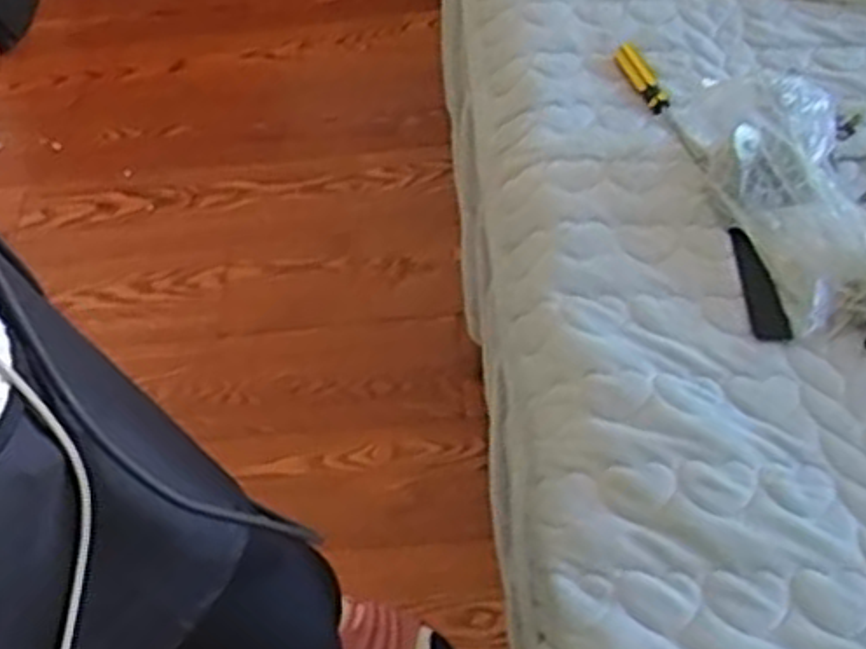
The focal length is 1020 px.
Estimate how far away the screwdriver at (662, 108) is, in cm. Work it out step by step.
Edges: (619, 46), (706, 165)
Actual size across the line of sight ≈ 11.2 cm
Size in pixels = √((706 - 619)² + (165 - 46)²) = 147 px
Depth = focal length × actual size / size in pixels = 1020 × 11.2 / 147 = 77.7 cm
